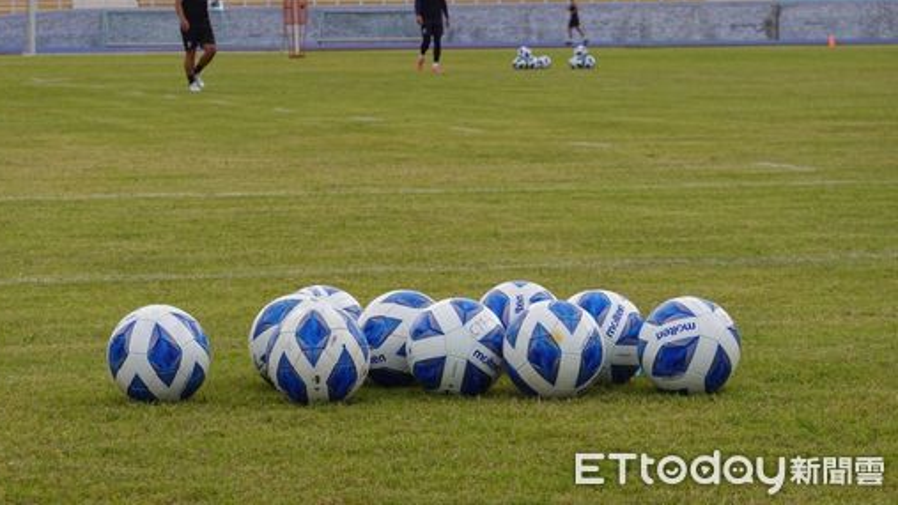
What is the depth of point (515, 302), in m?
8.023
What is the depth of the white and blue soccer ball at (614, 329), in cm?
778.1
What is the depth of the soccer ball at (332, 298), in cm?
810.2
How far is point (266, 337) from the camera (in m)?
7.805
